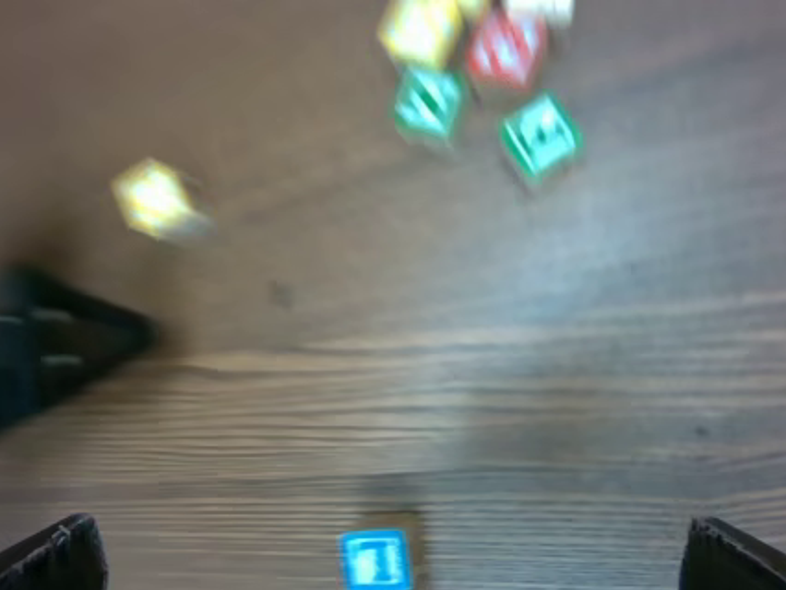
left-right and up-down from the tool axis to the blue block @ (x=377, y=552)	0.7cm left / 14.4cm down
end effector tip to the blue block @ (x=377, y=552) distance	20.3cm
